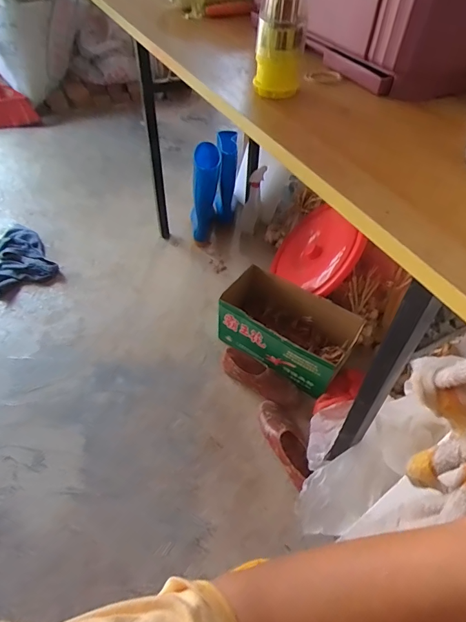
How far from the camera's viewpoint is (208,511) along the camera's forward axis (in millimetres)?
857

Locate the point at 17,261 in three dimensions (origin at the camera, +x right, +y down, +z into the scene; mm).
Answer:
(-780, -179, 1428)

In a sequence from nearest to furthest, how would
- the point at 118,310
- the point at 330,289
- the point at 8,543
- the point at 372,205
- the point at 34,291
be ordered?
the point at 372,205 → the point at 8,543 → the point at 330,289 → the point at 118,310 → the point at 34,291

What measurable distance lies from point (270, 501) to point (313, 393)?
281mm

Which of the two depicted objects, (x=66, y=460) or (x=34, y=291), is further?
(x=34, y=291)

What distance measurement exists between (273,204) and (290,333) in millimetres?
547

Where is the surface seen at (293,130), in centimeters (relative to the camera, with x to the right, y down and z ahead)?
(5.8, -17.2, 37.6)

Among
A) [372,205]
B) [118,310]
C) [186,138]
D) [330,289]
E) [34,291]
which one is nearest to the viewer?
[372,205]

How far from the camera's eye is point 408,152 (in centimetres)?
37.0

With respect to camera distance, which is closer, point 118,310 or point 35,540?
point 35,540

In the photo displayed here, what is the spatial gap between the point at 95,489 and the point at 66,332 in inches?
19.12

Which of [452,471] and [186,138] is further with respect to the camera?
[186,138]

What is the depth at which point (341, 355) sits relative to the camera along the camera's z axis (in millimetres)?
1038

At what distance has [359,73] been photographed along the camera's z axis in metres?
0.463

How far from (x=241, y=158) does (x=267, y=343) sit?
2.448ft

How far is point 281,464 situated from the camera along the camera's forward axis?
904mm

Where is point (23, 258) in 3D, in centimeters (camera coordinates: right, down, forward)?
(-75.4, -18.7, 141.9)

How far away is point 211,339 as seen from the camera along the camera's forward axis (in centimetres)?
113.1

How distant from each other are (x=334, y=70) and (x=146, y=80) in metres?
0.640

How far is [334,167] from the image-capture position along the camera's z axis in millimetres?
336

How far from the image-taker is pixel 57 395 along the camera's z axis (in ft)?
3.377

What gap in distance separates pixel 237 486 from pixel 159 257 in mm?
785

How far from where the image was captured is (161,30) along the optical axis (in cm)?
67.2
